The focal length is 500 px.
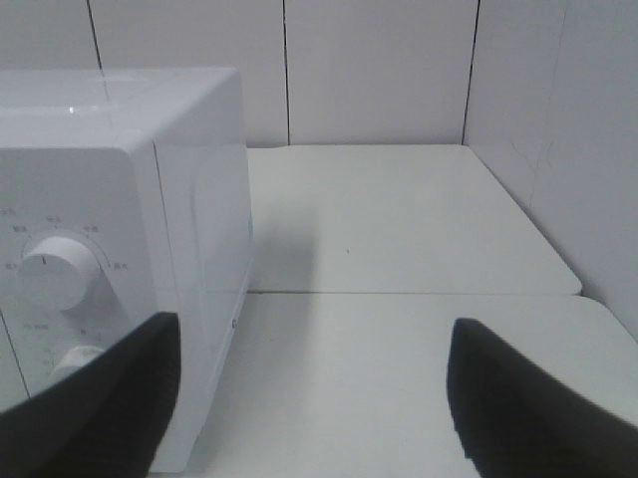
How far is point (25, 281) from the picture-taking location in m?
0.26

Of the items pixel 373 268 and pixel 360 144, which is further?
pixel 360 144

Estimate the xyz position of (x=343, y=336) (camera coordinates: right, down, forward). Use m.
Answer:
(0.023, 0.113, 0.489)

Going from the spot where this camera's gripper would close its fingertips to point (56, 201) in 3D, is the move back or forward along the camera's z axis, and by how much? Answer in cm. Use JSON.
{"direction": "forward", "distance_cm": 13.8}

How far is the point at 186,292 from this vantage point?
334 mm

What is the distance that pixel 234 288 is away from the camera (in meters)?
0.48

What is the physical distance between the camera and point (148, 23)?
877 millimetres

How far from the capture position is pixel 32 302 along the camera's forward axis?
0.873ft

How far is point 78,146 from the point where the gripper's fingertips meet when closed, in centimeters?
18.6

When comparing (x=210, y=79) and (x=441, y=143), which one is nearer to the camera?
(x=210, y=79)

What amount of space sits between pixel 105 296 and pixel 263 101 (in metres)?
0.73

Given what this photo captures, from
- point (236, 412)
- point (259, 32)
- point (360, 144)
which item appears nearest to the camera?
point (236, 412)

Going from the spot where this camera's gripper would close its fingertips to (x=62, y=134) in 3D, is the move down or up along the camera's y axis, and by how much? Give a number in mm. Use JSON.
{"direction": "up", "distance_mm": 76}

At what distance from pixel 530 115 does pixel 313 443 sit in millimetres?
545

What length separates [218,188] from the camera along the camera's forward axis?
16.58 inches

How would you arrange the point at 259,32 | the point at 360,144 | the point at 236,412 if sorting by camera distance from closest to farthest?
the point at 236,412
the point at 259,32
the point at 360,144

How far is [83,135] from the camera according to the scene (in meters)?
0.26

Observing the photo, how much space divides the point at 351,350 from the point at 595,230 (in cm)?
29.8

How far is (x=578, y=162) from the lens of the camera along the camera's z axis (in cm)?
57.4

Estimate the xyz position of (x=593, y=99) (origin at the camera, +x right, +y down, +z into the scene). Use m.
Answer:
(0.297, -0.132, 0.546)

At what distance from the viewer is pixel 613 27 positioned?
0.51 m

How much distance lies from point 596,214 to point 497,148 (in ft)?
1.03

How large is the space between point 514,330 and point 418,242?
0.19 metres

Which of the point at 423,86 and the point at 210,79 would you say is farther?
the point at 423,86

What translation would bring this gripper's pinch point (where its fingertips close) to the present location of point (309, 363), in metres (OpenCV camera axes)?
(-0.009, 0.099, 0.333)

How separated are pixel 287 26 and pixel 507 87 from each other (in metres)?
0.39

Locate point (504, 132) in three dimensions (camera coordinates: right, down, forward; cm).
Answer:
(29.6, -14.0, 80.0)
